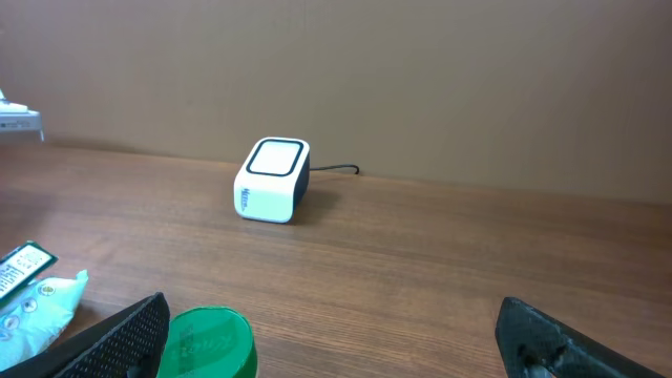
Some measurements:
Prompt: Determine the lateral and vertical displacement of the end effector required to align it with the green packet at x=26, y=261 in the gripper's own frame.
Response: The sideways and vertical offset from the gripper's axis to the green packet at x=26, y=261 is 27.9 cm to the left and 11.7 cm down.

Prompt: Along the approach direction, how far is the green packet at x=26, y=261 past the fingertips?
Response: Estimated 17.7 cm.

